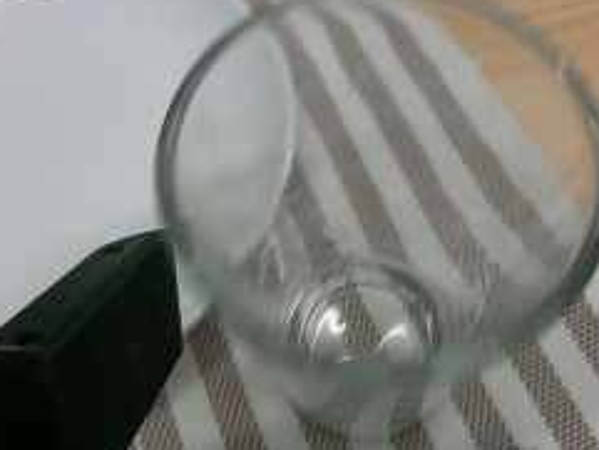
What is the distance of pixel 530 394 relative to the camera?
6.27 inches

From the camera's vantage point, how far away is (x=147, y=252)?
8.8 cm

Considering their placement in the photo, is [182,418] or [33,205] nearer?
[182,418]

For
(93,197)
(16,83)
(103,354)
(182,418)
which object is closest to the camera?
(103,354)

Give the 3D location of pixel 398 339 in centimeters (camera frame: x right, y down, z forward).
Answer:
(3.2, 3.7, 17.1)

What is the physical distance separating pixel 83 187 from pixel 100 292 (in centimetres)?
13.6

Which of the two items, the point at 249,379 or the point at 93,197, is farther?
the point at 93,197

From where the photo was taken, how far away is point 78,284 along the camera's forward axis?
3.11 inches

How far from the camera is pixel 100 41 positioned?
0.753 feet

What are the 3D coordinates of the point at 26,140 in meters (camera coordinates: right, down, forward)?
(-0.102, -0.032, 0.213)

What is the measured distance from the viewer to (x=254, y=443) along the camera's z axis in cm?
16.0

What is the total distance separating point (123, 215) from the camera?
19.5cm

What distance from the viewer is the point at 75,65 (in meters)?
0.226

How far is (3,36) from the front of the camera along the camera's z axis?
0.770ft

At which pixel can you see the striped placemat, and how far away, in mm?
(557,441), 152 mm

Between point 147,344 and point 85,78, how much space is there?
167mm

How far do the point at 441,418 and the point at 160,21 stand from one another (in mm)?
186

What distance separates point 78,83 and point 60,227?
6.3 cm

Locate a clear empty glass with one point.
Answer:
[386,195]
